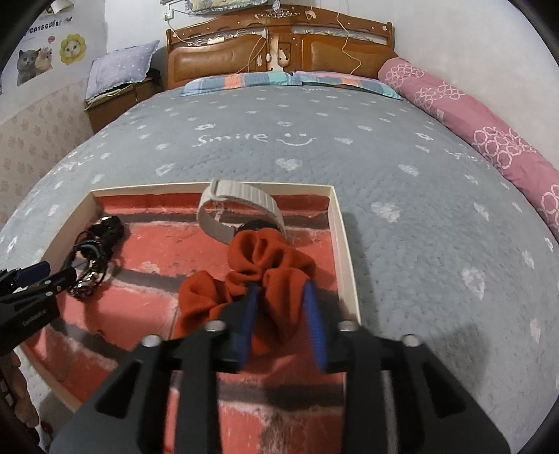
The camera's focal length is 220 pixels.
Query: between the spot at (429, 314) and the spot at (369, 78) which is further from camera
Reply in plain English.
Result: Comparing how far the spot at (429, 314) and the spot at (369, 78) are from the camera, the farther is the spot at (369, 78).
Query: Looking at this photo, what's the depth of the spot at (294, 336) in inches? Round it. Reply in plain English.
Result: Seen from the camera, the spot at (294, 336) lies at a depth of 5 inches.
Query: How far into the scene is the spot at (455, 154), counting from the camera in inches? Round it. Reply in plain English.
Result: The scene depth at the spot at (455, 154) is 16 inches.
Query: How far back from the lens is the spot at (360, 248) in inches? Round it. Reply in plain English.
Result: The spot at (360, 248) is at a depth of 8 inches.
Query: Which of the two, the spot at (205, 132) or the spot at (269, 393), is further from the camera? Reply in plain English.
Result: In terms of distance to the camera, between the spot at (205, 132) and the spot at (269, 393) the larger belongs to the spot at (205, 132).
